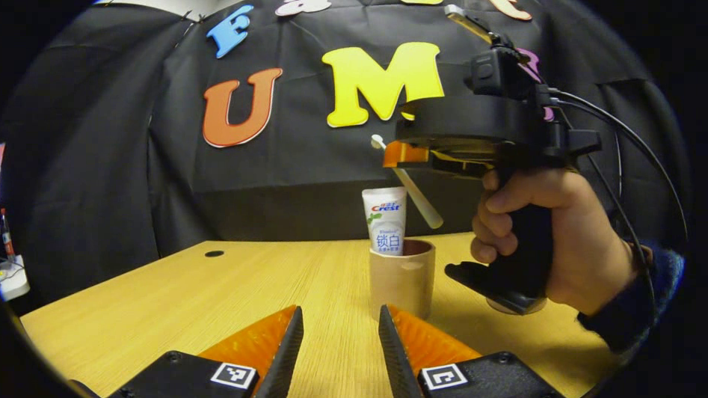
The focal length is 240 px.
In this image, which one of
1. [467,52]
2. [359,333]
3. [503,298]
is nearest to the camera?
[503,298]

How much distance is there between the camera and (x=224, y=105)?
589 mm

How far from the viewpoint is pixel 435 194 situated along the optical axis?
0.56 metres

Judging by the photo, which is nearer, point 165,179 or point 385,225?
point 385,225

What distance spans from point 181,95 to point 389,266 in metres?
0.89

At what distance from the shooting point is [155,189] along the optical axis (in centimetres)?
60.7

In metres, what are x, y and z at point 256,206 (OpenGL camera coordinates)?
(-0.254, -0.018, -0.586)

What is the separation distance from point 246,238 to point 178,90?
0.66 m

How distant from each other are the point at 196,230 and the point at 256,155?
1.106 feet

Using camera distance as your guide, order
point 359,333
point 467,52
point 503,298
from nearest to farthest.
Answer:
1. point 503,298
2. point 359,333
3. point 467,52

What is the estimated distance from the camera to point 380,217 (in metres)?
0.23

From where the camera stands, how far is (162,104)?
59.5 centimetres

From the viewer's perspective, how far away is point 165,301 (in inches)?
8.92

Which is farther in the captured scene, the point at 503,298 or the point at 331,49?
the point at 331,49

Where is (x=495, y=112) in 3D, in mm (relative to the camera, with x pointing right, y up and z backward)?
(70, 50, -97)

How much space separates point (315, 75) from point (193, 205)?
1.833 feet

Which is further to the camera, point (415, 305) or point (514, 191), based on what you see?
point (415, 305)

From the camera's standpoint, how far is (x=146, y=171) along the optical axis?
60.1cm

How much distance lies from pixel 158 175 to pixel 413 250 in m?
0.82

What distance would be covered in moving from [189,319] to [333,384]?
0.630 ft

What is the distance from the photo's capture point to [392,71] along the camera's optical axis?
1.758 ft

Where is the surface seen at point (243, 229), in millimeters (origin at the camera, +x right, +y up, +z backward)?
(-303, -90, -600)

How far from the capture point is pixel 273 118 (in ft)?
1.89
